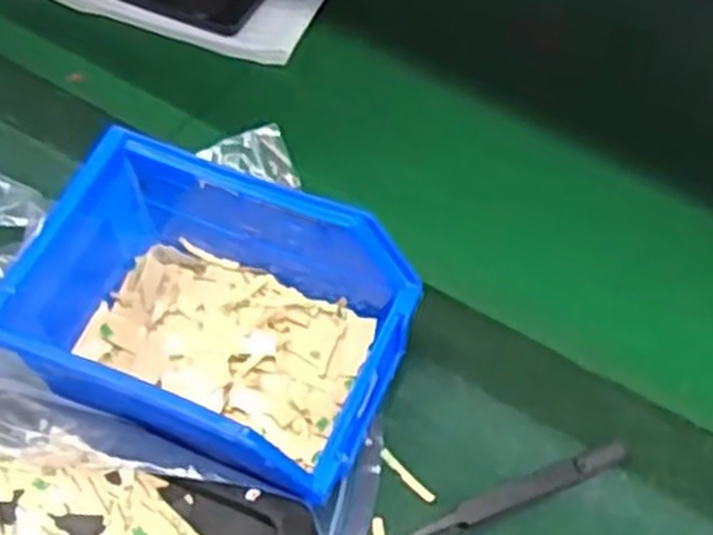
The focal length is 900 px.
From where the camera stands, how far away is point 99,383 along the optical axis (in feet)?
1.194

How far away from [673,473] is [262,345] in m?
0.185

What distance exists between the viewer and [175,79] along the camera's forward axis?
1.804 feet

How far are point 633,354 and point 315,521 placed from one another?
18.9 cm

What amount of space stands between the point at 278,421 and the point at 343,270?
75mm

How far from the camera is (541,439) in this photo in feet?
1.262

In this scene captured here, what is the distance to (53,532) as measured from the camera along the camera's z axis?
0.345 metres

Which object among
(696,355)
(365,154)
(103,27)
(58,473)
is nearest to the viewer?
(58,473)

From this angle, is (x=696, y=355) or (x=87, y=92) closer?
(x=696, y=355)

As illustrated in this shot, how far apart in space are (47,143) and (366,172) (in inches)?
6.75

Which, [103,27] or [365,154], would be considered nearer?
[365,154]

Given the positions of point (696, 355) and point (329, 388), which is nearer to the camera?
point (329, 388)

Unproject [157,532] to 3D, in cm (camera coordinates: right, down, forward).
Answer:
(-7.8, 10.4, 34.9)

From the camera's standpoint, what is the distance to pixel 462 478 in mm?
377

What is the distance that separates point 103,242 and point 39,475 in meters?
0.103

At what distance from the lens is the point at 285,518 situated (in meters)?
0.345

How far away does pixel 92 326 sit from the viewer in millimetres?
405

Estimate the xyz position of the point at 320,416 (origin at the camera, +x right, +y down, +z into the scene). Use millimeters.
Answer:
(-15, 63, 376)

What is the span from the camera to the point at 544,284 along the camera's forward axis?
0.465m

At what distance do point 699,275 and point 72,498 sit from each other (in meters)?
0.325

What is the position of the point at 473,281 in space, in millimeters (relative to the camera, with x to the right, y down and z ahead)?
(60, 8, 462)

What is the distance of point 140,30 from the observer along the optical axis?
571 millimetres

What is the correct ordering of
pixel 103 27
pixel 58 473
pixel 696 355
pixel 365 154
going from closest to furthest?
pixel 58 473, pixel 696 355, pixel 365 154, pixel 103 27
